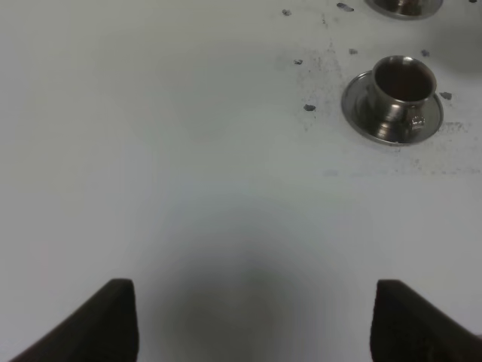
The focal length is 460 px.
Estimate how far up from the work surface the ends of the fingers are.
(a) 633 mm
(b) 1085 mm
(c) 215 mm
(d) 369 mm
(c)

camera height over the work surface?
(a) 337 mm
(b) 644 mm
(a)

